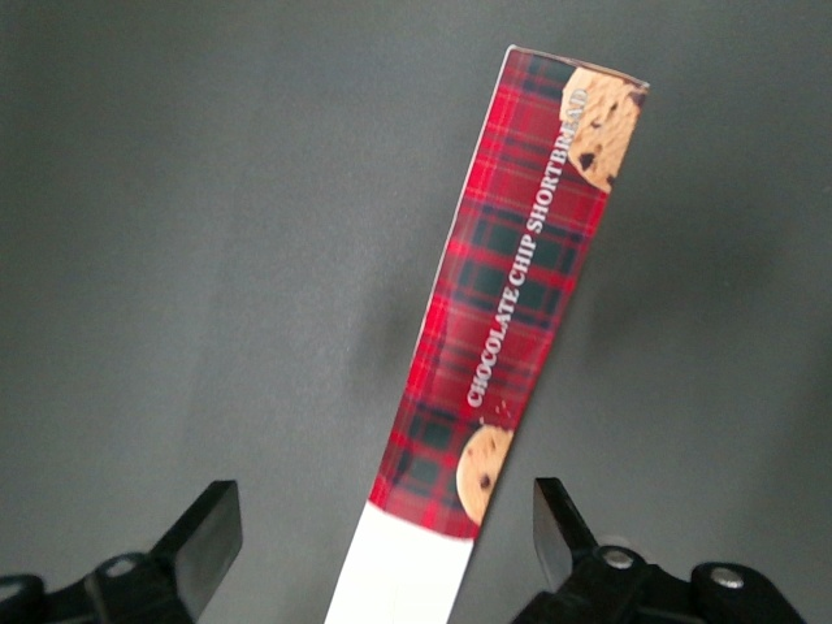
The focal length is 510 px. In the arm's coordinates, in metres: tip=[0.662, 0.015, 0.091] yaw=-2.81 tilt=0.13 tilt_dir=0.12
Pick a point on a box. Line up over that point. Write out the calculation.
Box: pixel (520, 291)
Going straight down, the gripper lands at: (400, 438)
Gap right in the image ≈ 0.045 m
Gap up in the image ≈ 0.058 m
Image right, in the arm's axes = (cos(yaw), sin(yaw)) = (cos(-2.81), sin(-2.81)) = (-0.946, -0.326)
Image up, in the arm's axes = (-sin(yaw), cos(yaw)) = (0.326, -0.946)
Move = gap right * image right + gap up * image up = 0.045 * (-0.946, -0.326) + 0.058 * (0.326, -0.946) = (-0.024, -0.070) m
Goal = tip + move = (0.662, 0.015) + (-0.024, -0.070) = (0.638, -0.055) m
Distance to move = sqrt((-0.024)^2 + (-0.070)^2) = 0.074 m
Lined up before moving (within 0.02 m)? 0.074 >= 0.02, so no
